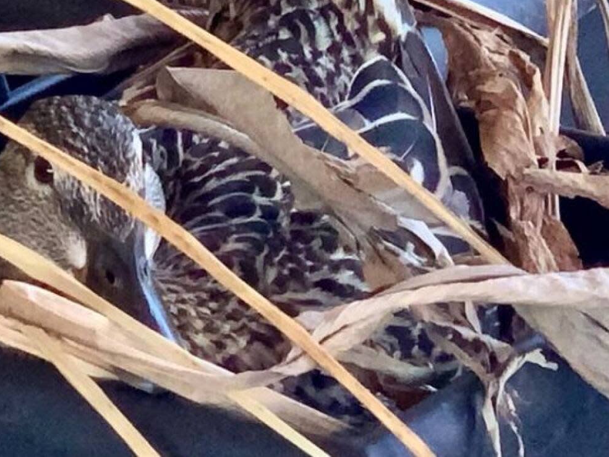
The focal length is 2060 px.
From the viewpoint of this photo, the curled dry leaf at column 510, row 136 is 84.5 cm away.
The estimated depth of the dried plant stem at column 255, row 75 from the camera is 71.1 cm.
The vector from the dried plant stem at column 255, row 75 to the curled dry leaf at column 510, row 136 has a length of 17.1 cm.
